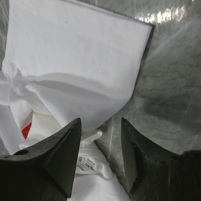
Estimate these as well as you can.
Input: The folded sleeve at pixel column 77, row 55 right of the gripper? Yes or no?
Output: no
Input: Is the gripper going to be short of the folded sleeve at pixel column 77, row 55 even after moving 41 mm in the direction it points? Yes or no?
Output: yes
